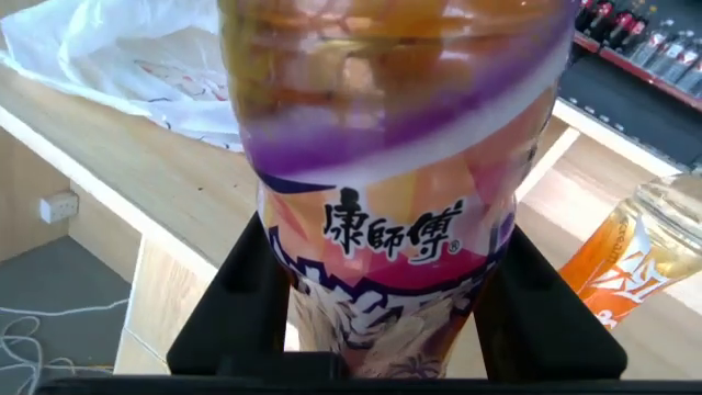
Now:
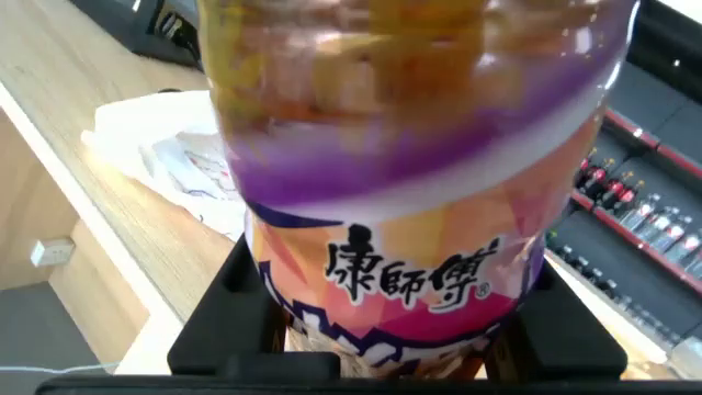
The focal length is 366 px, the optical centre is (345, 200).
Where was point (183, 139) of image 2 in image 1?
[127, 46]
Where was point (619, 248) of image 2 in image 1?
[627, 89]
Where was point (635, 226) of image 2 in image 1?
[645, 60]
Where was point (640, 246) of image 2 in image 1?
[650, 81]
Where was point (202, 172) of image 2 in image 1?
[161, 80]
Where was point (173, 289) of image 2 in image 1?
[156, 203]
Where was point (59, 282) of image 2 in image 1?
[78, 232]
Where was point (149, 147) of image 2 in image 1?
[86, 58]
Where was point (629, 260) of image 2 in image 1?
[637, 100]
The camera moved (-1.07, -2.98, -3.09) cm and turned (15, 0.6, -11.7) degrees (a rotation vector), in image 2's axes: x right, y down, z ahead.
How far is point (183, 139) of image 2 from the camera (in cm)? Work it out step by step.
Match in image 1: (127, 46)
Lens distortion: small
Corrected for the turn = (127, 46) rotated by (-15, -0.6, 11.7) degrees = (164, 112)
Parallax in y = 112 - 139 = -27 px
Pixels from centre = 112 - 200 = -88 px
Depth = (focal length * move down - pixels from centre * move ahead) / parallax = (366 * (-2.98) - (-88) * (-3.09)) / (-27) = (-1090.68 - 271.92) / (-27) = -1362.6 / (-27) = 50.5 cm
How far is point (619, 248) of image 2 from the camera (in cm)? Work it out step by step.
Match in image 1: (627, 89)
Lens distortion: small
Corrected for the turn = (627, 89) rotated by (-15, -0.6, 11.7) degrees = (621, 244)
Parallax in y = 244 - 248 = -4 px, too small to triangulate
Estimated depth ≈ 176.3 cm
